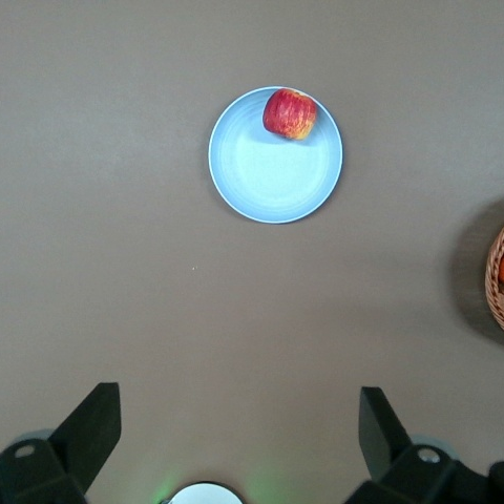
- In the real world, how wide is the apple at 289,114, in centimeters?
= 6.7
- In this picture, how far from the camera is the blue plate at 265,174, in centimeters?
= 62.5
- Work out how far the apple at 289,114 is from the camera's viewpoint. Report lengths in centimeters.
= 54.5
